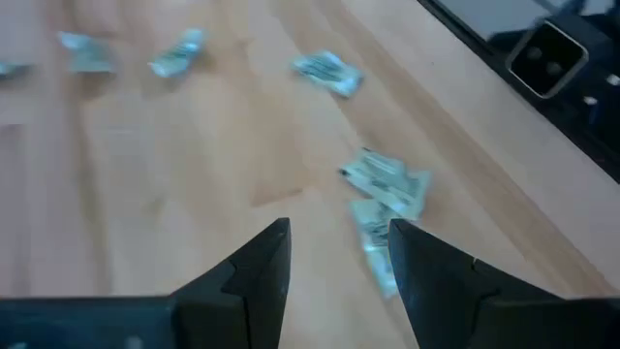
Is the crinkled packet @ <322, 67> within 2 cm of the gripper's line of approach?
No.

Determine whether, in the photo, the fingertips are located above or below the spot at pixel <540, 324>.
The fingertips appear above the spot at pixel <540, 324> in the photo.

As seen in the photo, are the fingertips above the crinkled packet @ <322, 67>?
No.

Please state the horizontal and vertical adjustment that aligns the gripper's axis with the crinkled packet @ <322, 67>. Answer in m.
To line the gripper up with the crinkled packet @ <322, 67> in its own frame, it should move 0.003 m to the left and 0.052 m up.

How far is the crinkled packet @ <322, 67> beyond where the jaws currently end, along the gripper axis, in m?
For the fingertips to be even with the crinkled packet @ <322, 67>, the arm must advance 0.175 m.

